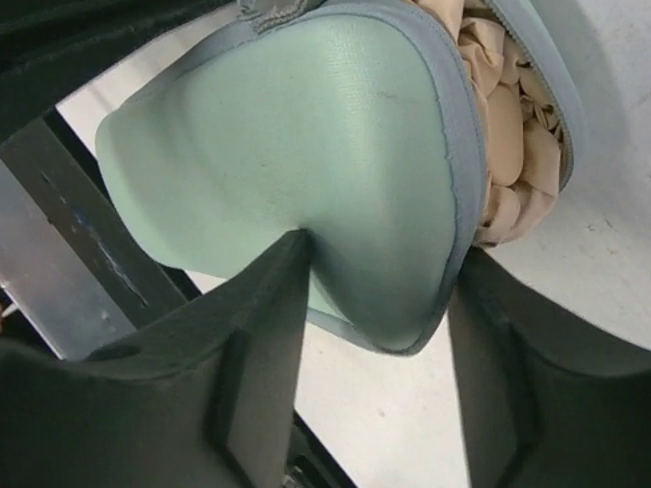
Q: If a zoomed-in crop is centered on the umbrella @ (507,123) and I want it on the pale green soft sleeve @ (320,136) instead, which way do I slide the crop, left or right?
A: left
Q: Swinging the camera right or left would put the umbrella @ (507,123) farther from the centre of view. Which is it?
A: left
